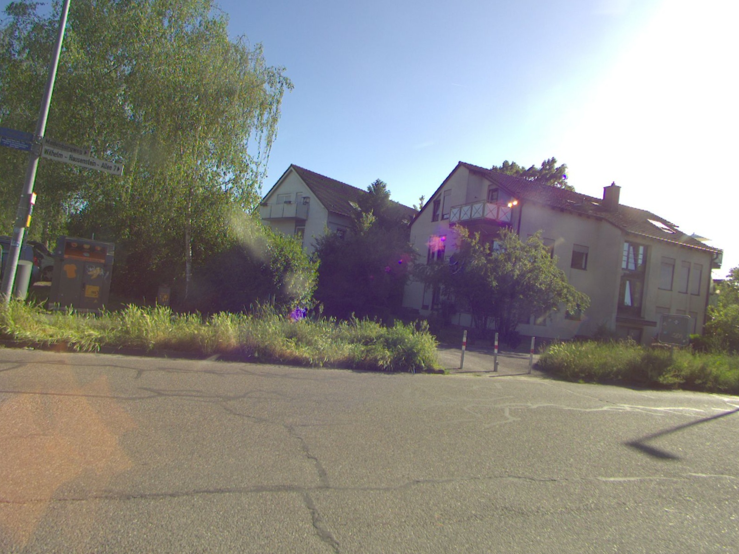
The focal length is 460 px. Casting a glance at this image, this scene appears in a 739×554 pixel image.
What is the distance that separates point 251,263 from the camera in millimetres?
13403

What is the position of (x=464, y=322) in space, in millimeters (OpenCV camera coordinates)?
(4967, 2312, 24014)

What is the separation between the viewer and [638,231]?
86.9 feet

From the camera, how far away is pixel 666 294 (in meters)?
27.1

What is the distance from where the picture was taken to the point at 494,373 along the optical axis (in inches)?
465

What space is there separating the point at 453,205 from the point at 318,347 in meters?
19.9

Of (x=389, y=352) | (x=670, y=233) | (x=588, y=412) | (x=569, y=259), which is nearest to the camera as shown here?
(x=588, y=412)

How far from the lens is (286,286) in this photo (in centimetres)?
1366

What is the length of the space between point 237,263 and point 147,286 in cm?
435

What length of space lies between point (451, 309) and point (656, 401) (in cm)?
1463

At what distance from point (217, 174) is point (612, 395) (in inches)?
453

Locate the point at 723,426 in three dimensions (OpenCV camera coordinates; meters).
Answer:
(6.22, 2.54, 8.24)

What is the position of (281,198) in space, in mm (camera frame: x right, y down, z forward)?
(-7539, -6450, 38953)

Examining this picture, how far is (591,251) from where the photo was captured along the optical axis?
26.6m

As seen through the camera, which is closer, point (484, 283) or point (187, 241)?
point (187, 241)

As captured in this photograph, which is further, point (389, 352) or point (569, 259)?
point (569, 259)

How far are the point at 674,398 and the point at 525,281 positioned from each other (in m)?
8.29

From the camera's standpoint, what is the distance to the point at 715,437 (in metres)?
7.12

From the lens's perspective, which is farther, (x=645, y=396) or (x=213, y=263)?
(x=213, y=263)

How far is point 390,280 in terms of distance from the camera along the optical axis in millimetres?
19521

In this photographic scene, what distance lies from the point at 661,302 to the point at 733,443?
909 inches

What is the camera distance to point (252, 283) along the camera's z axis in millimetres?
13375

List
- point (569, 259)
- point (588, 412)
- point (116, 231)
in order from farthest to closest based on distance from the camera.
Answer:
point (569, 259), point (116, 231), point (588, 412)
